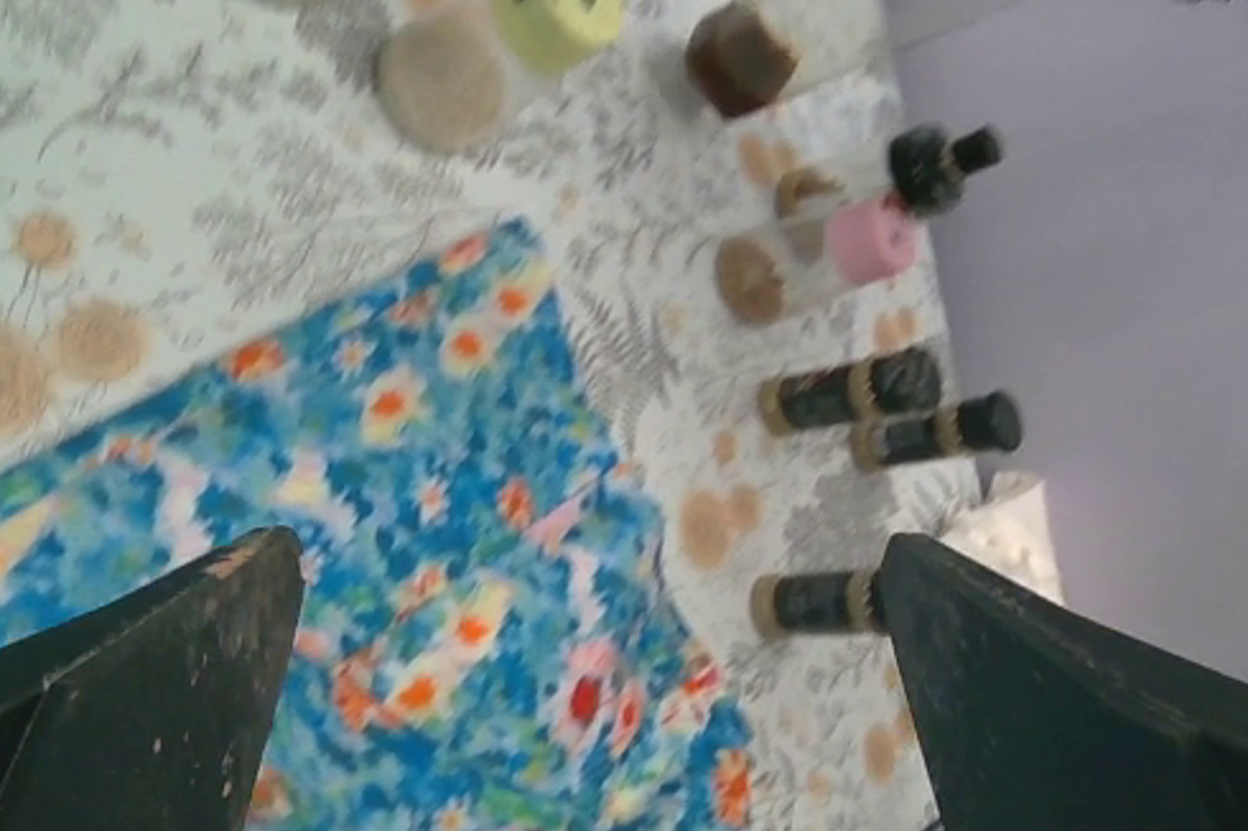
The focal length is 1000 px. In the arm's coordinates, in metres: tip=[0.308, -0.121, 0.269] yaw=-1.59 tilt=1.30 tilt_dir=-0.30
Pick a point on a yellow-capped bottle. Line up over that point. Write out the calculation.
Yellow-capped bottle: at (457, 72)
Spot straight below the gripper: (32, 650)
Error right in the picture ≈ 0.110 m
Error up in the picture ≈ 0.249 m
Picture right, in the arm's axes = (cos(yaw), sin(yaw)) = (cos(-1.59), sin(-1.59)) = (-0.019, -1.000)
Picture up, in the arm's axes = (-sin(yaw), cos(yaw)) = (1.000, -0.019)
Move = error right × picture right + error up × picture up = 0.110 × (-0.019, -1.000) + 0.249 × (1.000, -0.019) = (0.247, -0.115) m
New position = tip + move = (0.308, -0.121) + (0.247, -0.115) = (0.555, -0.236) m
Length of the move = √(0.247² + (-0.115)²) = 0.272 m
Already lined up (within 0.02 m)? 0.272 ≥ 0.02, so no
